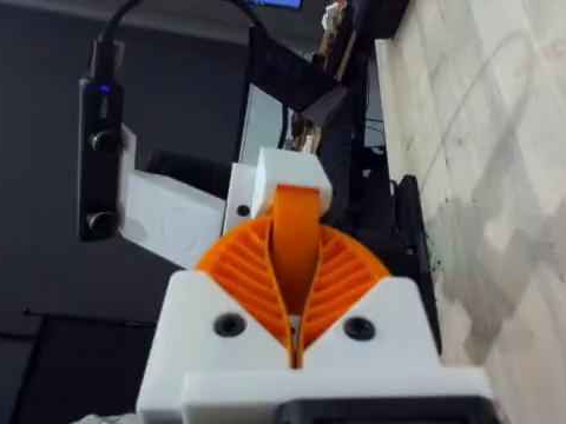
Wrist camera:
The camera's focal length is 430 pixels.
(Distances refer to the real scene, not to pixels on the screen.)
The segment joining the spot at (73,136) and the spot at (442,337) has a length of 250.6 centimetres.
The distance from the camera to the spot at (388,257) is 41.8 centimetres.
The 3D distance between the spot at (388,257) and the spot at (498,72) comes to 18.7 centimetres.
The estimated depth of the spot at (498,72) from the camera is 34.7 centimetres.
